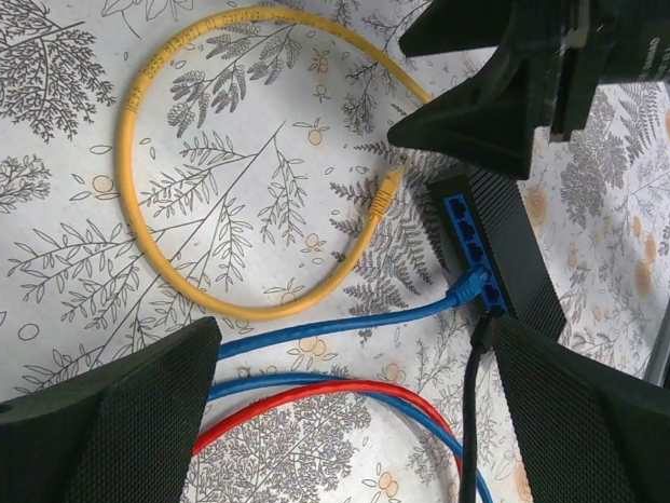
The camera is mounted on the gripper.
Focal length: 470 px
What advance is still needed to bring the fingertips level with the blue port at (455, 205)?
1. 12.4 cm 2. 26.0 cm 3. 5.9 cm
1
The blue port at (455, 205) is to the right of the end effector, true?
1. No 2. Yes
2
